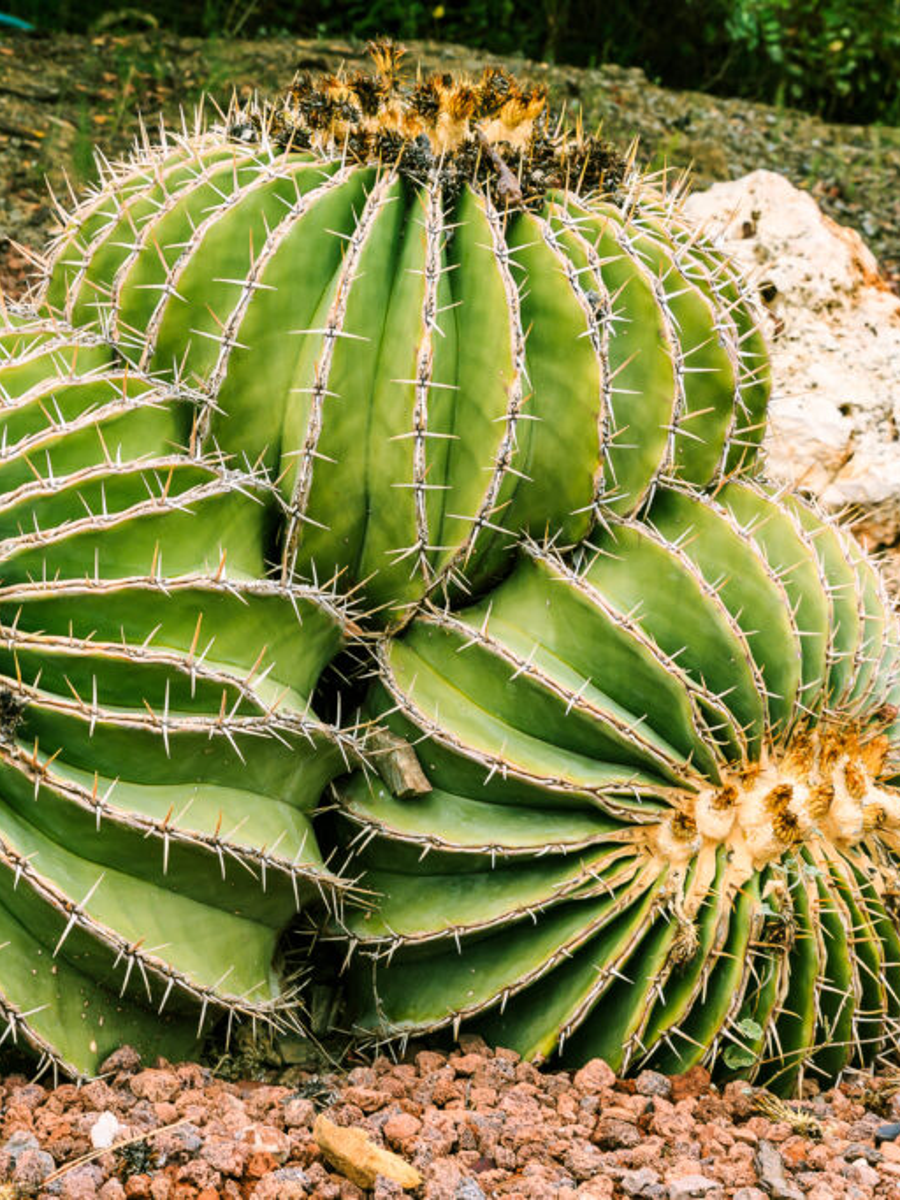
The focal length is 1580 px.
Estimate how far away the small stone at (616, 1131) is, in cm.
229.5
